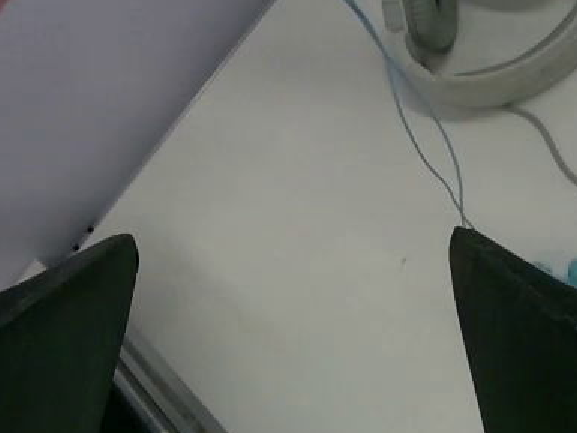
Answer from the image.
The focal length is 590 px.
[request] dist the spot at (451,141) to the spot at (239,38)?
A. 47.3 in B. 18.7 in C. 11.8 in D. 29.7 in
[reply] B
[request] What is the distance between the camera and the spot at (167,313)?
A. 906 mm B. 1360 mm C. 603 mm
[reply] C
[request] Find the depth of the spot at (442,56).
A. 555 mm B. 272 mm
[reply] A
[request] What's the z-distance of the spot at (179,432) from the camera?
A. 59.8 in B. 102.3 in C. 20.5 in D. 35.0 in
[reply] C
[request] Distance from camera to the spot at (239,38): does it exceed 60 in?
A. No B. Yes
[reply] A
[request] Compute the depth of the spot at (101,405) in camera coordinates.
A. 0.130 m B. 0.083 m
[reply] A
